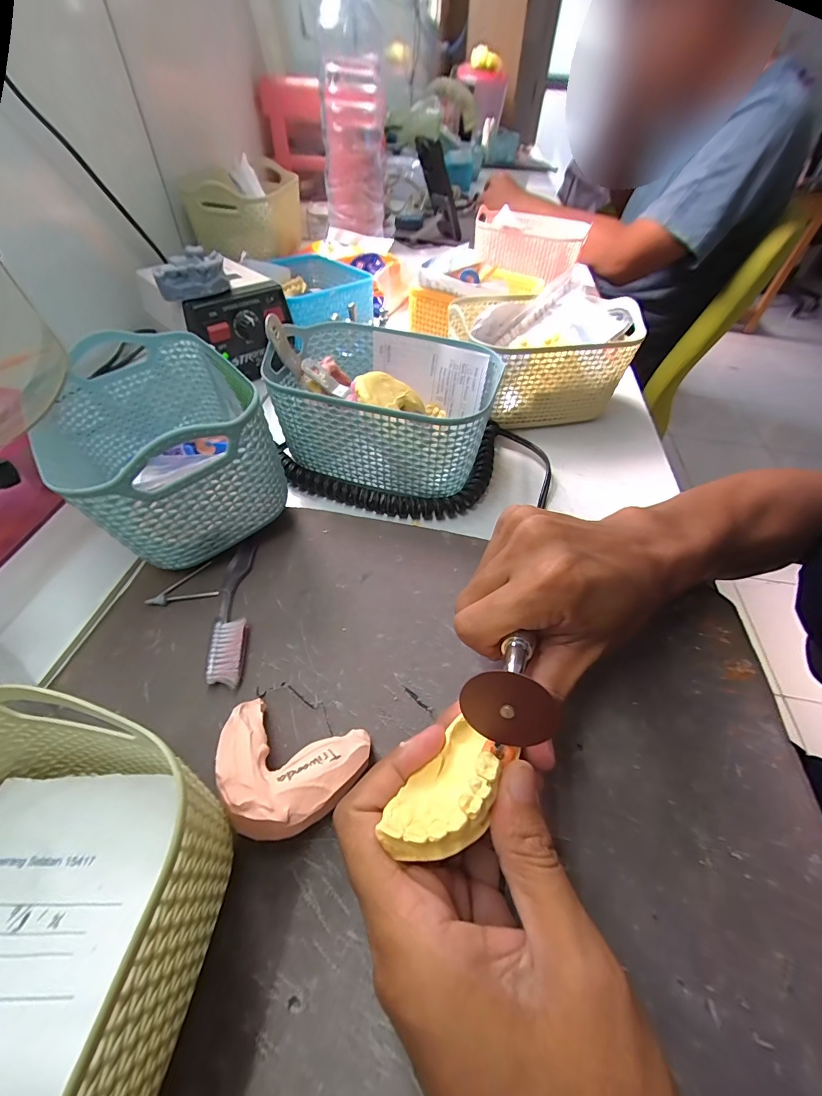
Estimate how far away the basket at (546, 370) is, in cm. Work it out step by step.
Opposite edges: (449, 334), (644, 334)
Real size ≈ 19.2 cm
Size in pixels = 644 - 449 = 195 px
Focal length ≈ 400 px
Depth = focal length * real size / size in pixels = 400 * 19.2 / 195 = 39.4 cm
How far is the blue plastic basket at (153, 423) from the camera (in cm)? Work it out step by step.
Opposite edges: (30, 450), (276, 450)
Real size ≈ 17.0 cm
Size in pixels = 276 - 30 = 246 px
Depth = focal length * real size / size in pixels = 400 * 17.0 / 246 = 27.6 cm
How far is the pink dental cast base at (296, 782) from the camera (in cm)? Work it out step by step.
Opposite edges: (215, 765), (368, 765)
Real size ≈ 6.9 cm
Size in pixels = 368 - 215 = 153 px
Depth = focal length * real size / size in pixels = 400 * 6.9 / 153 = 18.0 cm
